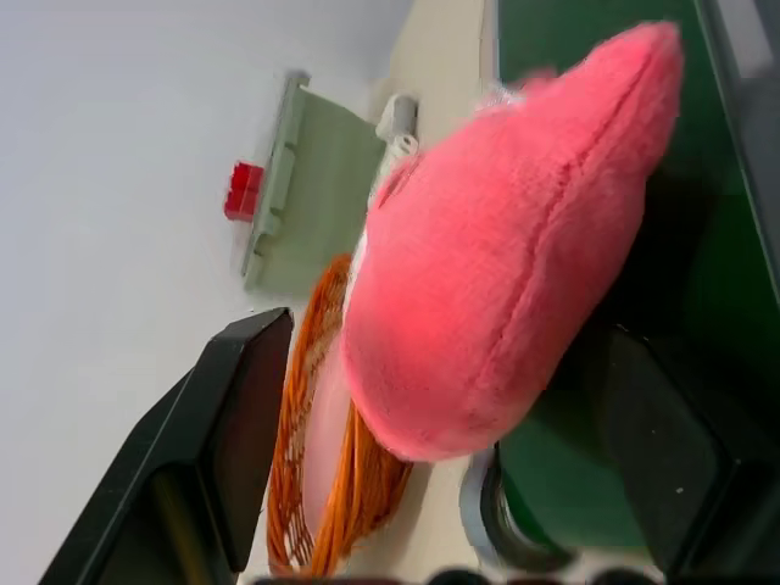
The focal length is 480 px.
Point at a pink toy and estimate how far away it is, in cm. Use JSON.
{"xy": [502, 232], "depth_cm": 7.9}
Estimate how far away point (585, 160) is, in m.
0.075
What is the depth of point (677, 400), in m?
0.068
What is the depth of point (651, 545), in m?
0.074
